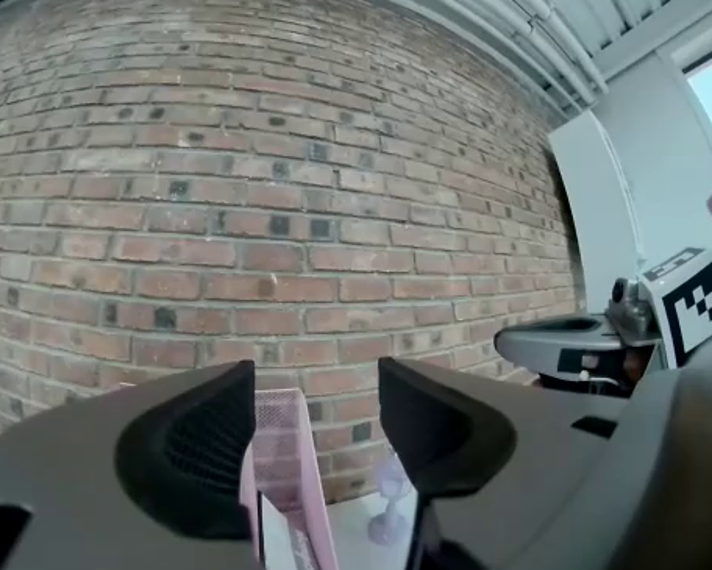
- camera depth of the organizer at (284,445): 16 inches
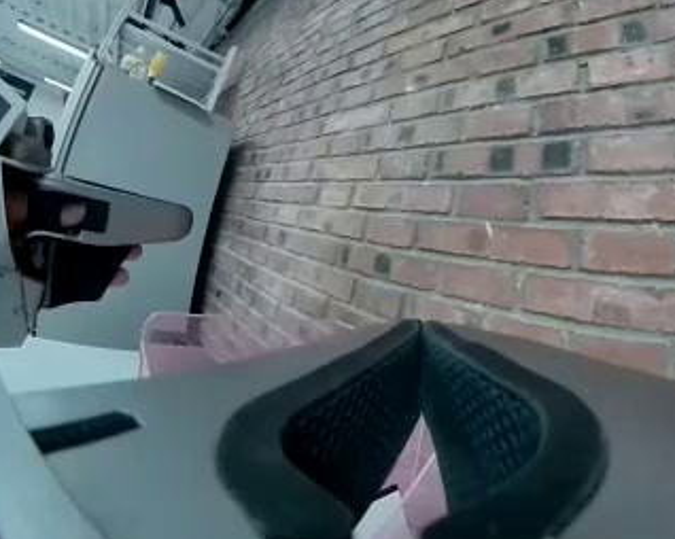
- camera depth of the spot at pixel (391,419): 4 inches
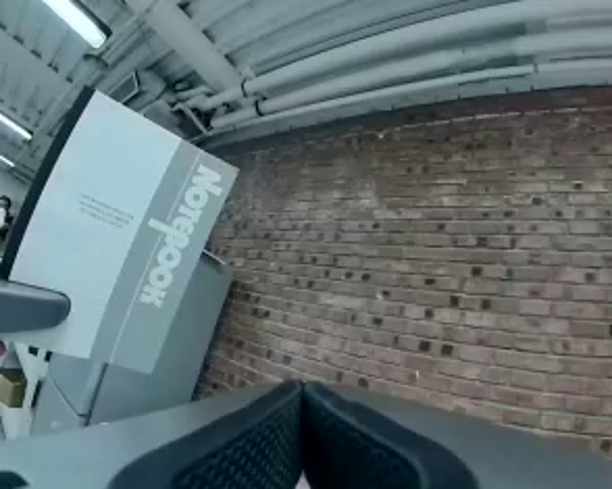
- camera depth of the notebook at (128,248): 9 inches
